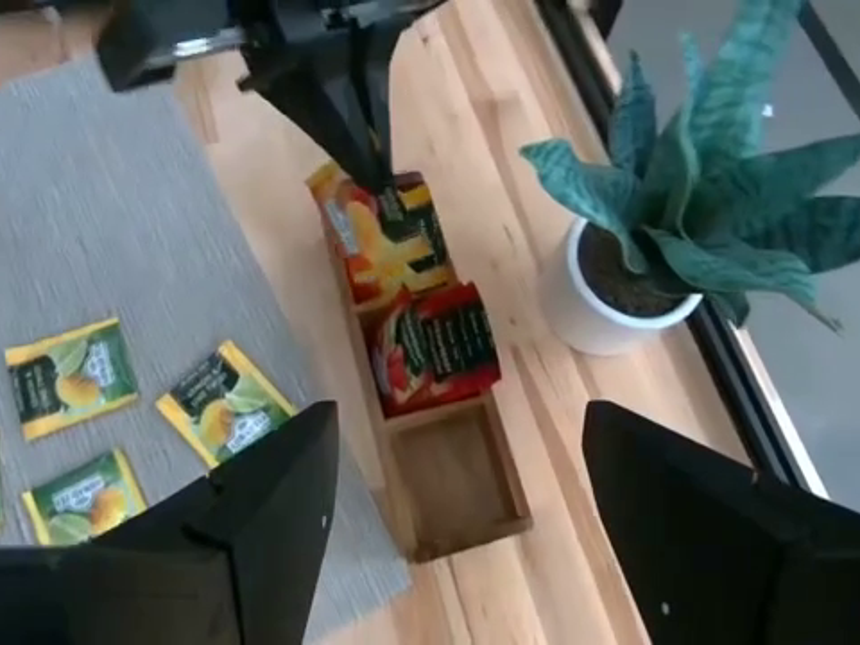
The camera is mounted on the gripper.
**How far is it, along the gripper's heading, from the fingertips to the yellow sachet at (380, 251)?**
approx. 28.6 cm

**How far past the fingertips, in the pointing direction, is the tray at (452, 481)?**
approx. 22.9 cm

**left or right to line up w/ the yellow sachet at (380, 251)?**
left

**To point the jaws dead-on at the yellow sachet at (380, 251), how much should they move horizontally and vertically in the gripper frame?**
3.3 cm to the left and 3.5 cm down

